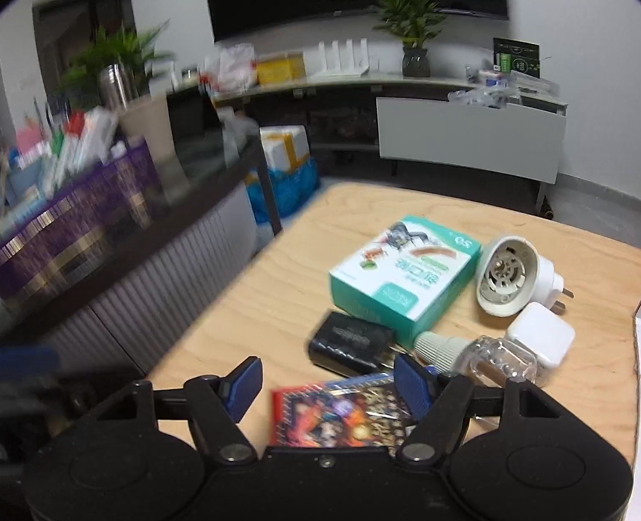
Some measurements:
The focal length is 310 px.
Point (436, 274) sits 19.3 centimetres from the camera.
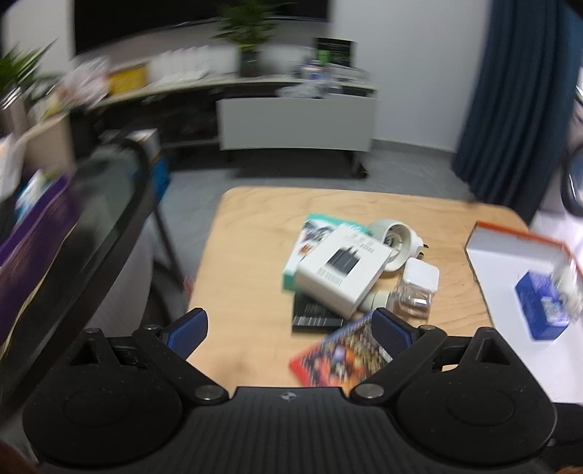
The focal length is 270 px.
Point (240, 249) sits 32.2 centimetres from the camera.
